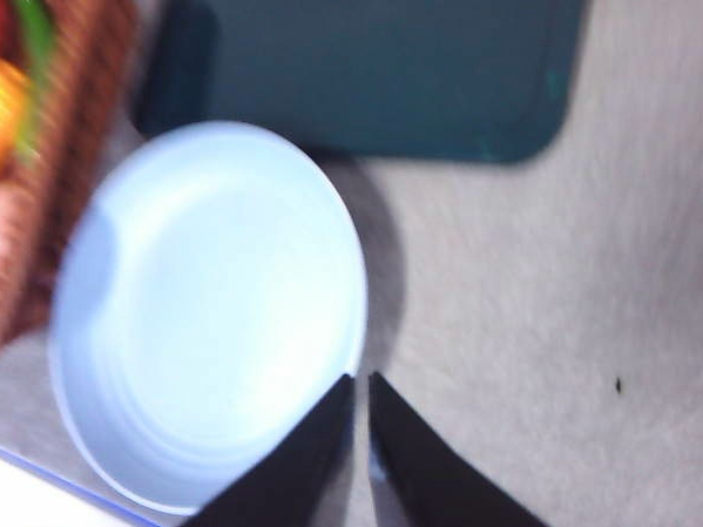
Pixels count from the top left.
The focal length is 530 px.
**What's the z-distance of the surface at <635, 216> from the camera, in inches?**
Around 8.6 in.

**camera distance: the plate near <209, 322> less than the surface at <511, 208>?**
no

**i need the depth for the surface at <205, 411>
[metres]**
I'd estimate 0.288 m.

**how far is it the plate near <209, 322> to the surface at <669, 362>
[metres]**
About 0.222 m apart.

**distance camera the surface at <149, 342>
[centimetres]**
About 31.2 cm.

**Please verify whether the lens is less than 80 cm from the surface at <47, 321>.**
yes

